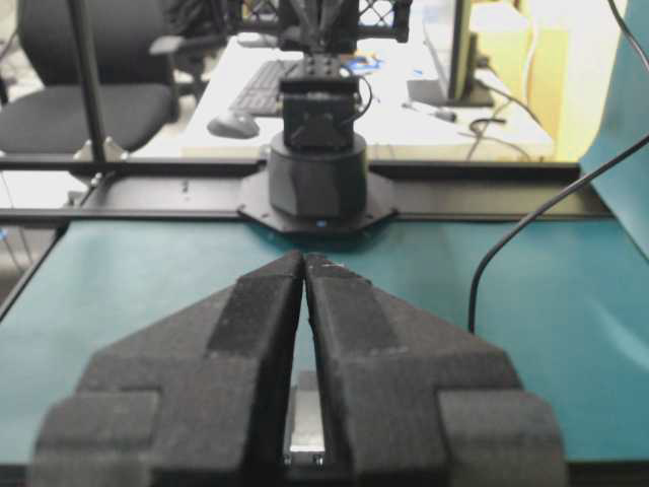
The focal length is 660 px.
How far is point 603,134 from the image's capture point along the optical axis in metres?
0.842

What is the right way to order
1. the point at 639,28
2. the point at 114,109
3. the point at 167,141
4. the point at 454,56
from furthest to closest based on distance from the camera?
1. the point at 167,141
2. the point at 114,109
3. the point at 454,56
4. the point at 639,28

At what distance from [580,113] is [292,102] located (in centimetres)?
120.3

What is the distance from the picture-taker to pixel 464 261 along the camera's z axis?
74.5 centimetres

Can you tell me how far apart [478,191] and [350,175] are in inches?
9.98

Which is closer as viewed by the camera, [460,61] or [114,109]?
[460,61]

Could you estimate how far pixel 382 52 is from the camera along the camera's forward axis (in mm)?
1581

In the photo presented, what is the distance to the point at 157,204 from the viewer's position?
0.832 metres

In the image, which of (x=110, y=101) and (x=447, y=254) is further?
(x=110, y=101)

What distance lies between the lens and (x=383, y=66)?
147.2 centimetres

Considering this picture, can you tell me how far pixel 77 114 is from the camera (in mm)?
1878

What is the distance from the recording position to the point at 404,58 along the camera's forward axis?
60.72 inches

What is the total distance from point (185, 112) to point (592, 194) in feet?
6.844

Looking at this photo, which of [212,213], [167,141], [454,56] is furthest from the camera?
[167,141]

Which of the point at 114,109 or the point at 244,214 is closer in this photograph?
the point at 244,214

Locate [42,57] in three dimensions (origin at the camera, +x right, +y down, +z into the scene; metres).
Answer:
(-0.857, -0.599, 2.023)

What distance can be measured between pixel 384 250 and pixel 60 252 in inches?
14.31

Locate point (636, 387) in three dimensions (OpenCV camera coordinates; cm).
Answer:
(27.7, 11.9, 57.8)

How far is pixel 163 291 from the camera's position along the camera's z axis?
67.3cm

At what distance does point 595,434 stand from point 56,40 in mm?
1957

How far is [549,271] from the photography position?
0.740 metres

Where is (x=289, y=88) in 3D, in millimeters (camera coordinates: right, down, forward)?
(-31, -160, 645)

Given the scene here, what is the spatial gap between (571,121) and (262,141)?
97.4 cm
